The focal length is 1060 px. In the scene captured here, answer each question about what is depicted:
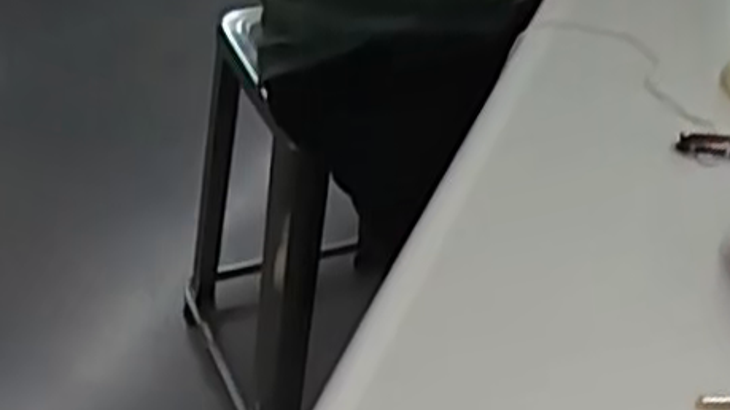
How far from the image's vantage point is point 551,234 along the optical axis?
22.05 inches

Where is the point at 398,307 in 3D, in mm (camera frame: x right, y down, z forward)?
(17, 52, 528)

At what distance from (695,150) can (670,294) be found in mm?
150

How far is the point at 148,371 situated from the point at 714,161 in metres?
1.282

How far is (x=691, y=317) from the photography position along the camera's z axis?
1.820ft

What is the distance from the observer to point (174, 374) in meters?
1.727

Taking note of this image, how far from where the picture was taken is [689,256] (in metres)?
0.574

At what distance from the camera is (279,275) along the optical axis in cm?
170.5

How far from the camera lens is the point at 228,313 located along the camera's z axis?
5.766 feet

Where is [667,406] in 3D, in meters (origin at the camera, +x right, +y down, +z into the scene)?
(0.153, 0.102, 0.527)

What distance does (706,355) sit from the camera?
548 millimetres

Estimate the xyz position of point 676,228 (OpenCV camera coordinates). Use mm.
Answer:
(174, 14, 589)

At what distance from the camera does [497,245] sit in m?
0.552

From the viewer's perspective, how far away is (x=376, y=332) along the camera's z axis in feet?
1.688
